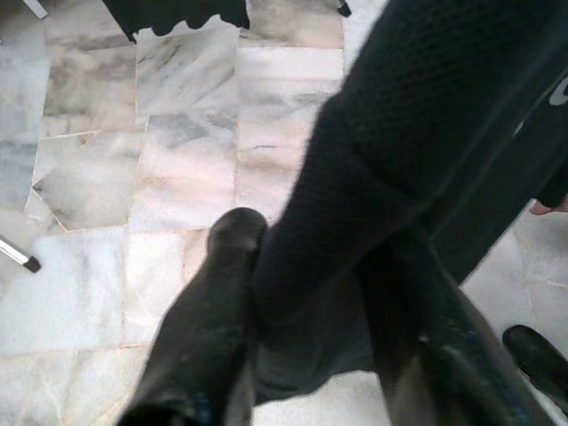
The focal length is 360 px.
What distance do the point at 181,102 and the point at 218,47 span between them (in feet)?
0.680

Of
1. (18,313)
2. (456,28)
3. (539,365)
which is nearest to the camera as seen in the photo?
(456,28)

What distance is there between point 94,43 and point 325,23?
0.739 m

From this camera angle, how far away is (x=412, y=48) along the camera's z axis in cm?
6.4

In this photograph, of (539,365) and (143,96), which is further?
(143,96)

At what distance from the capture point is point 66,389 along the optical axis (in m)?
0.714

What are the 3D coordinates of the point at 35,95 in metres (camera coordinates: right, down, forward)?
(-0.762, -0.365, 1.093)

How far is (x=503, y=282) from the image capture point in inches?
25.80

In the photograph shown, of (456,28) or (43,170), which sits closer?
(456,28)

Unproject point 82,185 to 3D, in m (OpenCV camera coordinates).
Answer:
(-0.514, -0.075, 0.915)

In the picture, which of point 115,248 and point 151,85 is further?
point 151,85

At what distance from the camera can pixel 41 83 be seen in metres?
1.109

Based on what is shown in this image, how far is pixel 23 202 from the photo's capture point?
3.042 feet

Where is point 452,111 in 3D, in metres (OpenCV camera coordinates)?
(0.031, -0.019, 0.066)

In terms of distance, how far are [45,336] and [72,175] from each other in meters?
0.405

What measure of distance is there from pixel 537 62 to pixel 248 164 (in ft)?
2.626

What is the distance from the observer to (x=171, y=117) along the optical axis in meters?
0.956

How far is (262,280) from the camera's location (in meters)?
0.067

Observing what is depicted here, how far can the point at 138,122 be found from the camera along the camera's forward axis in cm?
96.9

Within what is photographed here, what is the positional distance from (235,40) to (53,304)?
0.827m

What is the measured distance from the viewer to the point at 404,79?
0.214 ft

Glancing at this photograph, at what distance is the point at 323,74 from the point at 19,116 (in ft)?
2.965

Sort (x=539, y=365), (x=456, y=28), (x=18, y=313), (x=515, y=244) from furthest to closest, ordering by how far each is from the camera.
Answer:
(x=18, y=313)
(x=515, y=244)
(x=539, y=365)
(x=456, y=28)
